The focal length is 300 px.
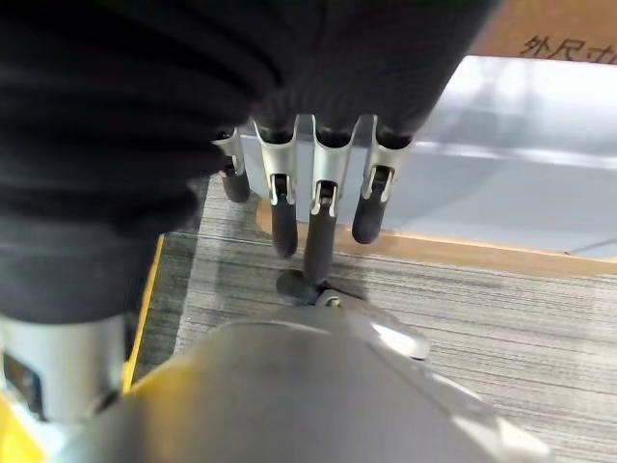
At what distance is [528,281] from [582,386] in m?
0.198

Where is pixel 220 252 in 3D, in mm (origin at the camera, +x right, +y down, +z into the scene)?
(-149, 12, 616)

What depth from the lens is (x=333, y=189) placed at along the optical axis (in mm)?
148

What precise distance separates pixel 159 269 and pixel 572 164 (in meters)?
0.639

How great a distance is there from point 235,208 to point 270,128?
0.535 m

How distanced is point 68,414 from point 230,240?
1.831ft

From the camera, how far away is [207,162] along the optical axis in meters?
0.068

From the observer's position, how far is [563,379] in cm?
53.3

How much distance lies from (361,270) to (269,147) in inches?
19.39

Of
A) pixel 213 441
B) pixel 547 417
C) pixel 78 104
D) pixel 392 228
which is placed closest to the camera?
pixel 78 104

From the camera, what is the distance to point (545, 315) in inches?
21.80

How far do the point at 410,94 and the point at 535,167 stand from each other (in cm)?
18.1

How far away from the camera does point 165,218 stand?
0.063 m

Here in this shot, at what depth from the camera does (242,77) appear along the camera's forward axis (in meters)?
0.061

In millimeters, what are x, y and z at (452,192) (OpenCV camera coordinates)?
(137, -46, 264)

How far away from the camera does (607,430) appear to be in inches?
20.15

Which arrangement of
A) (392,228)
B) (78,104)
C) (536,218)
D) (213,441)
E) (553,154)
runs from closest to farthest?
(78,104) < (213,441) < (553,154) < (536,218) < (392,228)

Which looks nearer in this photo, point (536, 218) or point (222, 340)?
point (222, 340)

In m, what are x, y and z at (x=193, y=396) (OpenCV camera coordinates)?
(-0.032, 0.048, 0.098)

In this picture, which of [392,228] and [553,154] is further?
[392,228]

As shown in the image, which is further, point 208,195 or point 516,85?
point 208,195

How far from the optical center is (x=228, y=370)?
12.3 cm

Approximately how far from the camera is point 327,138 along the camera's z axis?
0.110 m
